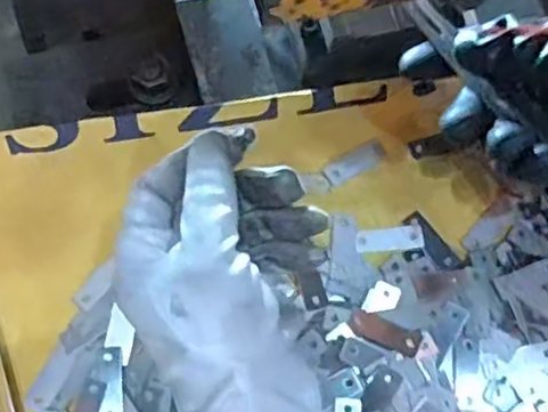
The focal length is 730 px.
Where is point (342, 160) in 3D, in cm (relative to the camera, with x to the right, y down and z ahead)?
(3.5, -2.4, 38.0)

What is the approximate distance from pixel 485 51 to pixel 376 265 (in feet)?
0.365

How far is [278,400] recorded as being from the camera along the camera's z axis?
25.6 cm

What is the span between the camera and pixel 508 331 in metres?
0.344

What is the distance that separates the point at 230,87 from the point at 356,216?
0.301ft

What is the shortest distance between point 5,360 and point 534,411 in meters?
0.246

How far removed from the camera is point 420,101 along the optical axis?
0.391 meters

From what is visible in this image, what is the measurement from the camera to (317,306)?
0.350m

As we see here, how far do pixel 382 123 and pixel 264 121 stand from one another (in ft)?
0.206

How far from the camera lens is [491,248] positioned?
365mm

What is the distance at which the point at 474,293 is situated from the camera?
352mm

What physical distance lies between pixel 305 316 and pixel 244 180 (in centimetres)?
8.7

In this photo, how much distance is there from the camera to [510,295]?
351mm

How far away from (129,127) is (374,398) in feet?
0.585

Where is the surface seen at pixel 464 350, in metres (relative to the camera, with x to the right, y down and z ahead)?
(0.089, 0.068, 0.340)

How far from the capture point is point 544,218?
36.9cm

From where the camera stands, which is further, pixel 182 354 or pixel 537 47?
pixel 537 47

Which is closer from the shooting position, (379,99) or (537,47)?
(537,47)

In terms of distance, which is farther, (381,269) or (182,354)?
(381,269)

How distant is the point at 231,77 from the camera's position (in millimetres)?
374

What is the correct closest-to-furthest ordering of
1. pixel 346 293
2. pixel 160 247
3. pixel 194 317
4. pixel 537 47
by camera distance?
pixel 194 317 < pixel 160 247 < pixel 537 47 < pixel 346 293

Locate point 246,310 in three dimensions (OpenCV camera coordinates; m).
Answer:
(-0.010, 0.037, 0.255)

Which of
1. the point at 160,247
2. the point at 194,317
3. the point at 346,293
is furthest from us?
the point at 346,293
